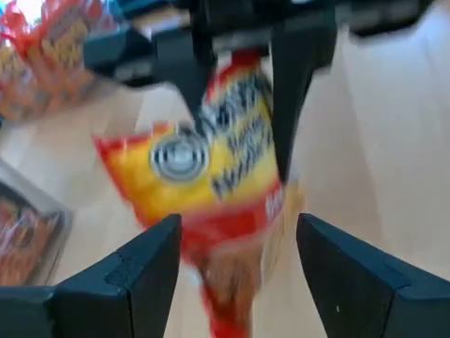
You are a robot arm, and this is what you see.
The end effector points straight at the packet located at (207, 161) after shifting 1.1 cm left and 1.7 cm up.
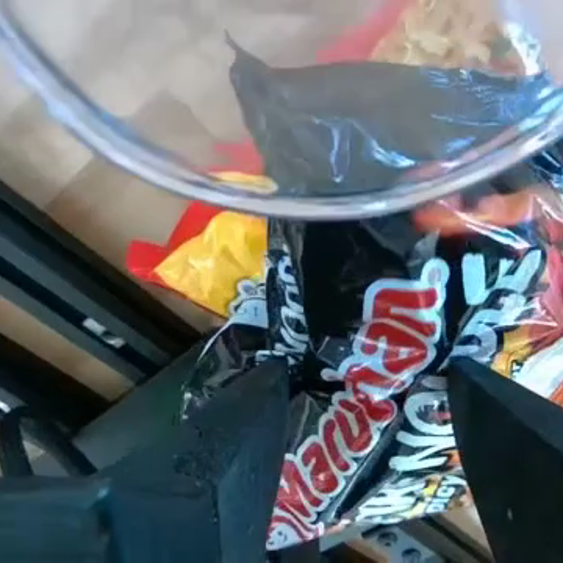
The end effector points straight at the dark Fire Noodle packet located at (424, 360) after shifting 1.1 cm right and 0.6 cm up.
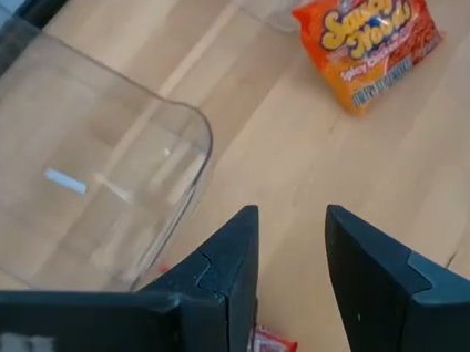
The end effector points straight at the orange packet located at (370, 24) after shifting 9.2 cm right and 5.7 cm up.
